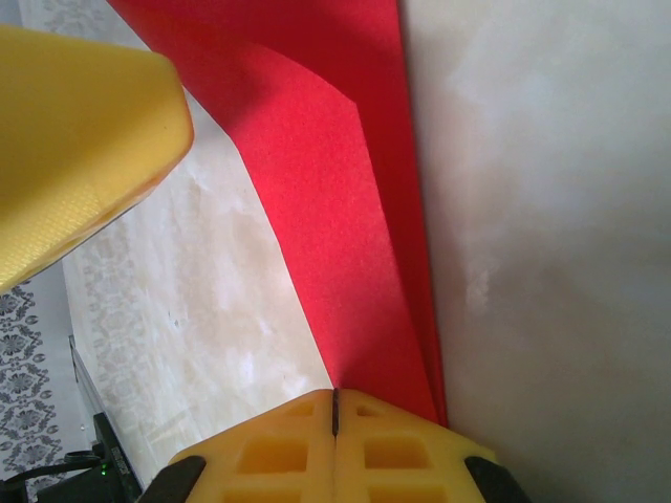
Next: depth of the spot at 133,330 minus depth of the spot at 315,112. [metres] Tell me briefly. 0.185 m behind.
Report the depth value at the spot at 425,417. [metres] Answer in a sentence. It's roughly 0.077 m from the lens.
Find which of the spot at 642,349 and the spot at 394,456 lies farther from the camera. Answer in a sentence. The spot at 394,456 sits farther back.
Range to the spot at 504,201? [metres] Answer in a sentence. The camera is 0.061 m from the spot at 504,201.
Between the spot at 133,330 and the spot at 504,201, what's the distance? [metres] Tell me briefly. Just about 0.266 m.
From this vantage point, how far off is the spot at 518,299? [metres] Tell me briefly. Somewhere near 0.061 m.
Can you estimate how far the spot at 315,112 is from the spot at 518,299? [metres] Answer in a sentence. It comes to 0.052 m.
